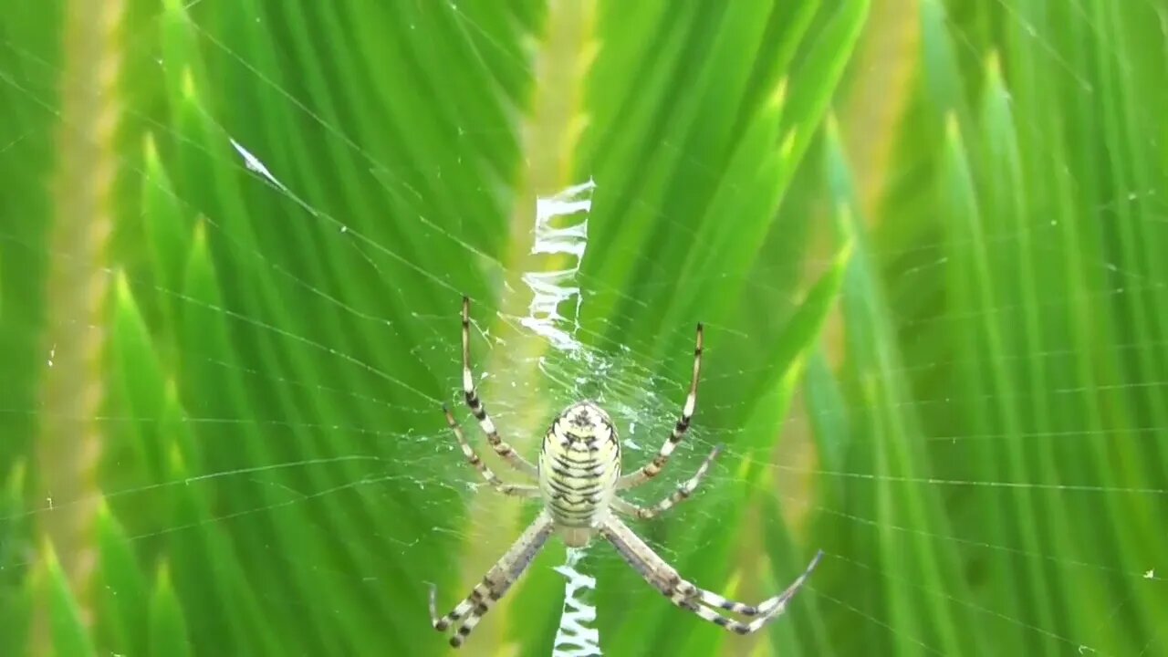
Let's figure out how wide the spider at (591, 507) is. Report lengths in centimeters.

3.7 cm

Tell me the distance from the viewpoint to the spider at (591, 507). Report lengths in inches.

4.5 in

